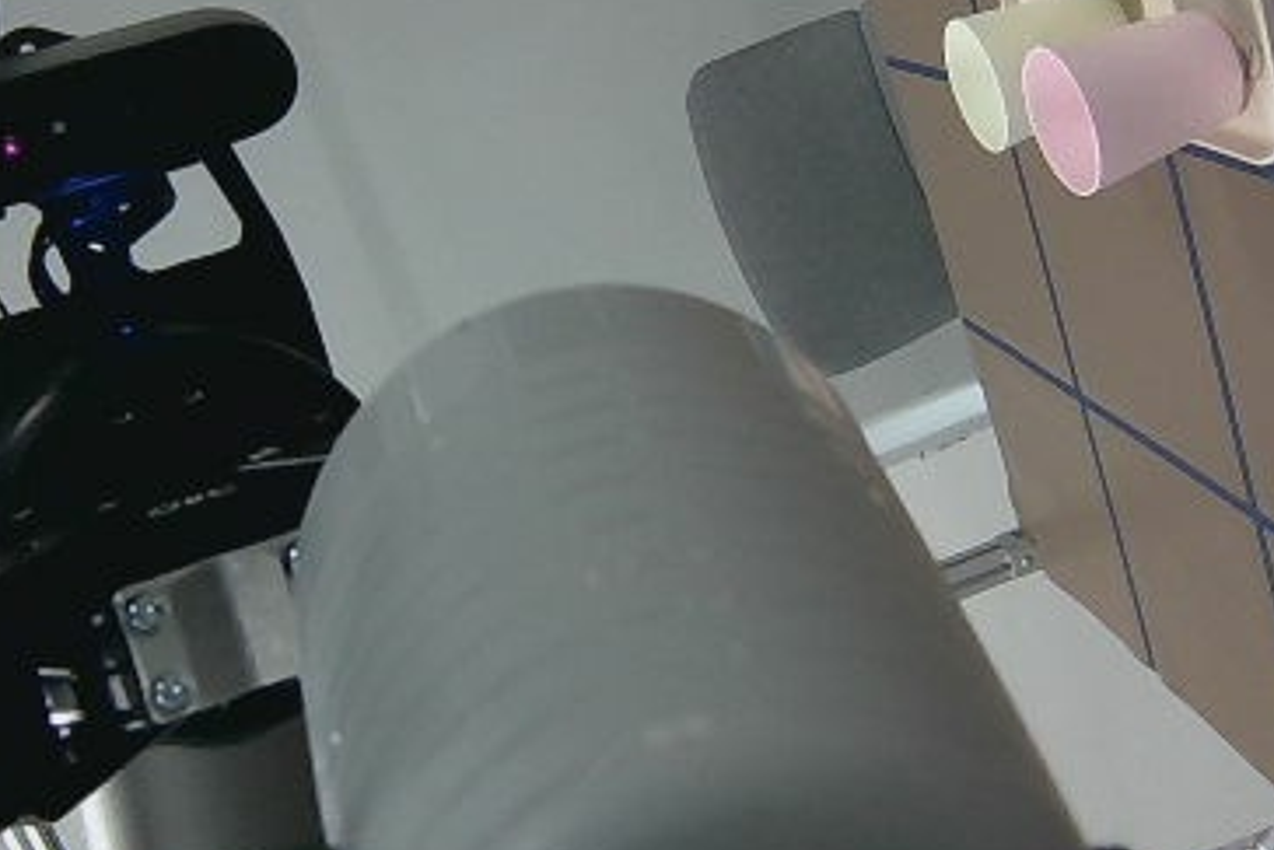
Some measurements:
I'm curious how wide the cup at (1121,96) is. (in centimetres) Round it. 6 centimetres
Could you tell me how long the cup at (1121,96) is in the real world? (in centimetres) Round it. 10 centimetres
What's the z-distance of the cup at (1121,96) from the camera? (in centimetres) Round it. 76 centimetres
